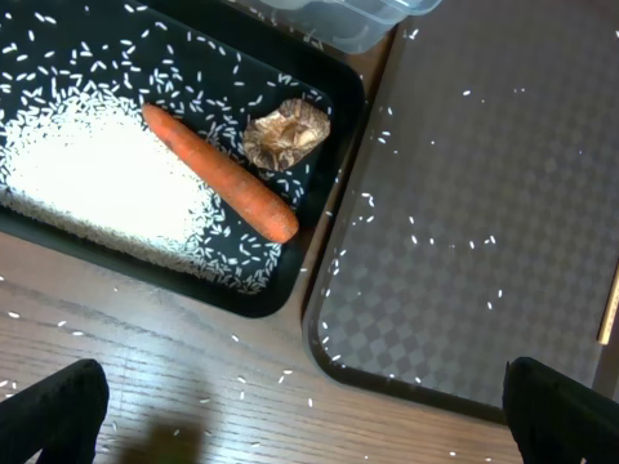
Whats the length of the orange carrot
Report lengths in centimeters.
13.2cm.
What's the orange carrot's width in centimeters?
2.2cm.
